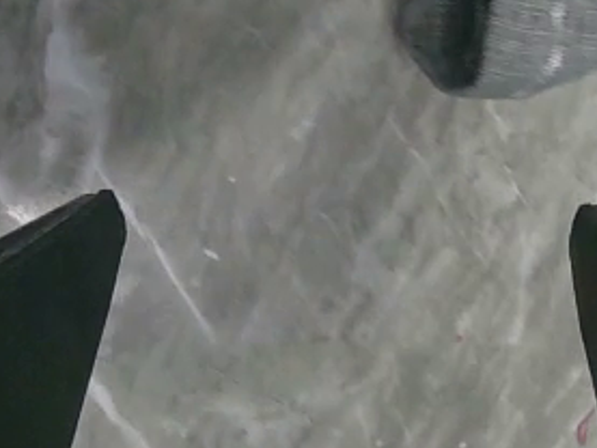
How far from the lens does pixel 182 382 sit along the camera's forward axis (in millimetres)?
231

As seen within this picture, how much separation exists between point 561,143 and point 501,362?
0.077 meters

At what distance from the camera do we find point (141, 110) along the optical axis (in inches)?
7.89

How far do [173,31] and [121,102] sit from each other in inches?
0.80

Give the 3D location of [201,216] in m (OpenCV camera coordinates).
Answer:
(-0.024, -0.002, 0.217)

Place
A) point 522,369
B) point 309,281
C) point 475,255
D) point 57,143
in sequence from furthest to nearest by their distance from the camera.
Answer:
point 522,369 → point 475,255 → point 309,281 → point 57,143

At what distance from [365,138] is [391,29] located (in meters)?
0.031

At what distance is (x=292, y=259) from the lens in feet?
0.767

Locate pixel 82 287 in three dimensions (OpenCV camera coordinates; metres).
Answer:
(-0.034, 0.010, 0.139)

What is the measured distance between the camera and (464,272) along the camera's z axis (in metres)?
0.265

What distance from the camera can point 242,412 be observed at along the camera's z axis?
24.3 centimetres

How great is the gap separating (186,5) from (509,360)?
165mm

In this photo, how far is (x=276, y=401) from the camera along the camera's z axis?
24.7 centimetres

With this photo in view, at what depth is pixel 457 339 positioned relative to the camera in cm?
27.3

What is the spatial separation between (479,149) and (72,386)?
15.3cm

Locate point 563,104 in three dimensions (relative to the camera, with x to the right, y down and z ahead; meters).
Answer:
(0.085, -0.038, 0.262)

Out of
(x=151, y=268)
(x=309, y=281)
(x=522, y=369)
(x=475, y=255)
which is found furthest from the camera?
(x=522, y=369)

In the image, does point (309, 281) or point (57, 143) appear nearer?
point (57, 143)

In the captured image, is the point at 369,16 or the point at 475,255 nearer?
the point at 369,16

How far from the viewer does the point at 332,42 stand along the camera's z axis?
217 mm

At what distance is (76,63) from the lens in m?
0.190

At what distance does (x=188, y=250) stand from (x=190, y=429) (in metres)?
0.051
